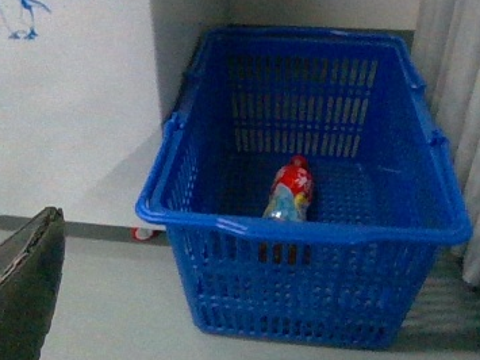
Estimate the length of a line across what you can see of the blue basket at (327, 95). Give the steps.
Physical size ≈ 33.4 cm
Opposite edges: (150, 173), (460, 198)
Size in pixels = √((460 − 150)² + (198 − 173)²) = 311 px
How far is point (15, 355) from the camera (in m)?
0.08
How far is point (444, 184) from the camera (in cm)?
57.9
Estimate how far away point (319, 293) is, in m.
0.64
